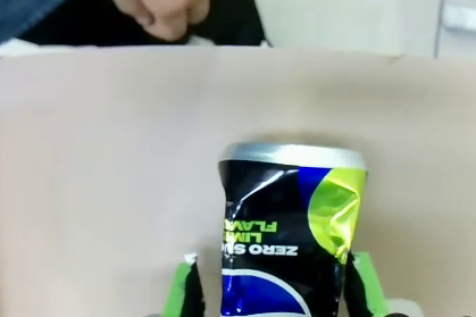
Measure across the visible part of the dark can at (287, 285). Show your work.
Real span ≈ 3.6 cm
Endpoints: (223, 282), (341, 288)
Span in the image = √((341 − 223)² + (288 − 282)²) = 118 px
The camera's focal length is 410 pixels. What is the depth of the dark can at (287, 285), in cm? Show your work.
Distance from the camera = focal length × real span ÷ span in the image = 410 × 3.6 ÷ 118 = 12.5 cm
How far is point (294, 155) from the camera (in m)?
0.12
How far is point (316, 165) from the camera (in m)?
0.12
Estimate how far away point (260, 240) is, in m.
0.12
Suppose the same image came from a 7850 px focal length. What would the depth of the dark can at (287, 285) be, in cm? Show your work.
Distance from the camera = focal length × real span ÷ span in the image = 7850 × 3.6 ÷ 118 = 239.5 cm
